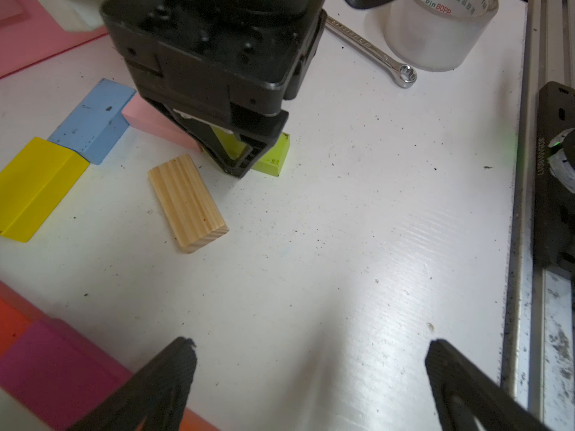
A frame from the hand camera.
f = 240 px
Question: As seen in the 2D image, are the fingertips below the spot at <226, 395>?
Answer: no

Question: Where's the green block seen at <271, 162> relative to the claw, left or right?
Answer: left

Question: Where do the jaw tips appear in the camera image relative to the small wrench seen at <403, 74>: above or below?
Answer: below

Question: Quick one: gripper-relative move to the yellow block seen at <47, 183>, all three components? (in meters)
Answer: 0.167 left; 0.035 up; 0.082 forward

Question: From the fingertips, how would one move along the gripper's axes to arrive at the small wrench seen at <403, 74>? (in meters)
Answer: 0.090 right; 0.095 up; 0.207 forward

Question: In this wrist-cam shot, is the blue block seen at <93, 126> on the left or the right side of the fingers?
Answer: left

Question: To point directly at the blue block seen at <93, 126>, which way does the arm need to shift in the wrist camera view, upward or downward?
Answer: up

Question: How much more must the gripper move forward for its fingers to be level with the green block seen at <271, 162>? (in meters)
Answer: 0.110

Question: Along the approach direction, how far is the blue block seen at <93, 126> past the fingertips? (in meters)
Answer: 0.115

